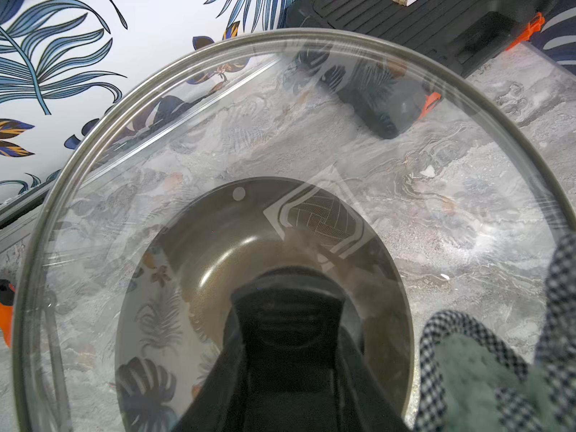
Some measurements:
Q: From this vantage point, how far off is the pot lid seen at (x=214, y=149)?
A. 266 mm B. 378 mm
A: B
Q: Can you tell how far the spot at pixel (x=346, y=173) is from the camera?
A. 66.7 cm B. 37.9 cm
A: B
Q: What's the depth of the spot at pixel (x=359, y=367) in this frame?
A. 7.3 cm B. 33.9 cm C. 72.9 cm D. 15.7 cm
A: A
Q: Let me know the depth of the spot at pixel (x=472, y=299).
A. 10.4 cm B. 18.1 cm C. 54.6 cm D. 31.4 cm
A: D
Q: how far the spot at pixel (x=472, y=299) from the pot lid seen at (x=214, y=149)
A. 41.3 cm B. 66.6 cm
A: A
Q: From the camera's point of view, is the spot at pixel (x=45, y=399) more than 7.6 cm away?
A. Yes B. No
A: A
